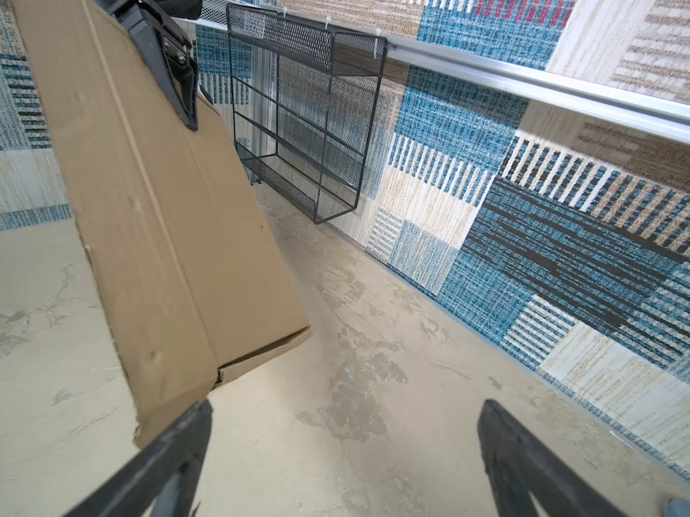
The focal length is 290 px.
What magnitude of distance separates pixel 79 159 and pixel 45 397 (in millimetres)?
317

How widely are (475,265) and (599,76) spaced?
0.998 feet

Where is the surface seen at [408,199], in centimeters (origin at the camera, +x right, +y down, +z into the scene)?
(13.2, -11.7, 61.0)

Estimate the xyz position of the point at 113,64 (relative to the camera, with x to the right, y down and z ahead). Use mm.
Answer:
(-164, -129, 204)

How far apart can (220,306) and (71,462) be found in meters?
0.261

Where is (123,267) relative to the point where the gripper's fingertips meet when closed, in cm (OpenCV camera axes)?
(-11.7, -4.5, 6.0)

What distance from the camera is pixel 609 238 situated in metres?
0.414

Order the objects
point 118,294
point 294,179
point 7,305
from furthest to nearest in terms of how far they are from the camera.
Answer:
1. point 294,179
2. point 7,305
3. point 118,294

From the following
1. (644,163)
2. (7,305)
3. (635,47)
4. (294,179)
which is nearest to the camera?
(635,47)

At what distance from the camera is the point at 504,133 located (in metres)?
0.462

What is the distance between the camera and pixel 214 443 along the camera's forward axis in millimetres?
327

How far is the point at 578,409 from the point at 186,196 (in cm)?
61.0

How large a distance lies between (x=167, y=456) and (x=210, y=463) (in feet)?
0.994

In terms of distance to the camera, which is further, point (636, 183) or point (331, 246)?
point (331, 246)

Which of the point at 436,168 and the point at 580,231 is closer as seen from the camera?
the point at 580,231

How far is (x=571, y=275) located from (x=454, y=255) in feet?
0.608

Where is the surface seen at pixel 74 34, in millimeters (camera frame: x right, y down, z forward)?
(-178, -138, 189)

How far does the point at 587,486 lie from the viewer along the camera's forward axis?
63mm

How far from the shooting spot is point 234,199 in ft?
0.970

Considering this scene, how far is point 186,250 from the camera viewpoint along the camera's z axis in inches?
7.62

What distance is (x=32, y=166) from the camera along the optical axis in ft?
1.811

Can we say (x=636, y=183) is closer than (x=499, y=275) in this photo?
Yes

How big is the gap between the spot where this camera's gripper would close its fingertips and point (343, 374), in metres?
0.347

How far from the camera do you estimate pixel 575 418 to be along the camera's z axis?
44.9 centimetres

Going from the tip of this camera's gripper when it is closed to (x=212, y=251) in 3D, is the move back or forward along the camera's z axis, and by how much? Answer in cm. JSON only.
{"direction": "forward", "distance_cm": 12.5}

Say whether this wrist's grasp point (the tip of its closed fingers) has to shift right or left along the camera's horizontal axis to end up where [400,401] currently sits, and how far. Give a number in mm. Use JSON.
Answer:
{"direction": "right", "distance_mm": 79}

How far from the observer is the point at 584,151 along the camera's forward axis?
0.404 metres
